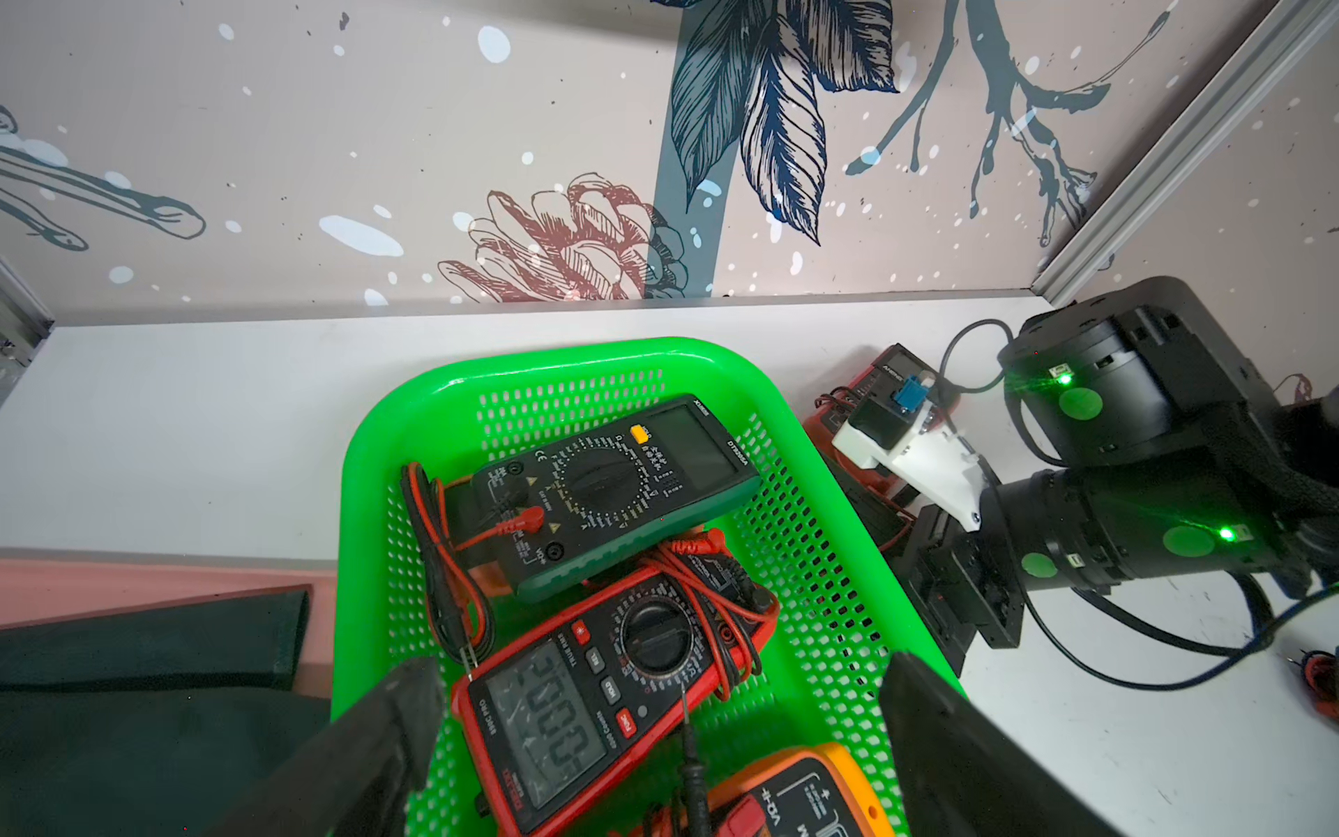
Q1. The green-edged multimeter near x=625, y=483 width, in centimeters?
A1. 8 centimeters.

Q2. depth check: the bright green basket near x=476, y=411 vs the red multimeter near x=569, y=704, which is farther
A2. The bright green basket.

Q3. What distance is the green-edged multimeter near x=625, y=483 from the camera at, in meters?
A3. 0.28 meters.

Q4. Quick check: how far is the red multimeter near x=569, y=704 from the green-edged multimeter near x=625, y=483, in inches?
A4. 4 inches.

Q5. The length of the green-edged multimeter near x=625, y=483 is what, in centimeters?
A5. 18 centimeters.

